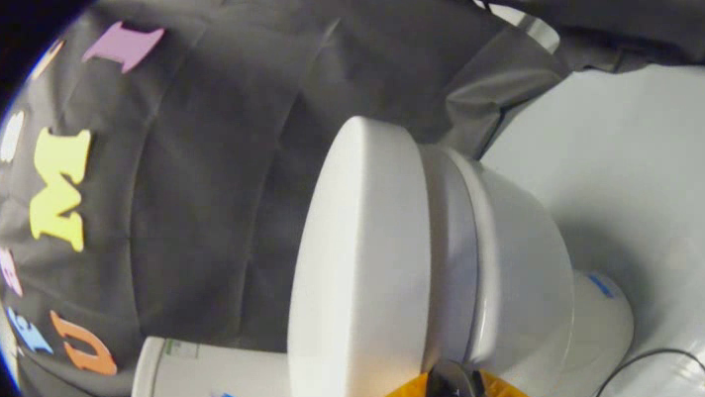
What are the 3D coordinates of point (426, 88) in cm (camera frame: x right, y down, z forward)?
(18.4, -36.7, 85.3)

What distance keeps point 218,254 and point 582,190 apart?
1010 millimetres

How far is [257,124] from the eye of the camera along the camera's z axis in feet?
2.96

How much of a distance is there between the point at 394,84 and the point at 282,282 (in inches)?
31.41

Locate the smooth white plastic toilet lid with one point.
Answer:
(359, 275)

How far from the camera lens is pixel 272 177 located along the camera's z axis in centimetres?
96.1

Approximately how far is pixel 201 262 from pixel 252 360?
53.1 cm

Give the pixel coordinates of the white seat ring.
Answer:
(449,255)

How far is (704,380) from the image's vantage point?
12.1cm

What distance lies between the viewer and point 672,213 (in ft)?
0.91

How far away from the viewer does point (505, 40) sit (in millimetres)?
691

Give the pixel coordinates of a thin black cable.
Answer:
(656, 350)

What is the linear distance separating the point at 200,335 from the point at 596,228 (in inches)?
48.96

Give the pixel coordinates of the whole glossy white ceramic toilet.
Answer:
(508, 285)

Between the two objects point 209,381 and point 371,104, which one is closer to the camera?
point 209,381

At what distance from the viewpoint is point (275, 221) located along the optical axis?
3.279 ft

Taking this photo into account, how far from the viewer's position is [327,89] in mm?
881

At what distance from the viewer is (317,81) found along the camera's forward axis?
0.86 meters

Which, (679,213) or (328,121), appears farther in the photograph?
(328,121)

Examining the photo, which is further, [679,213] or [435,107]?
[435,107]

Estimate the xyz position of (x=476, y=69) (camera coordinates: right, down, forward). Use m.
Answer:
(0.305, -0.426, 0.776)
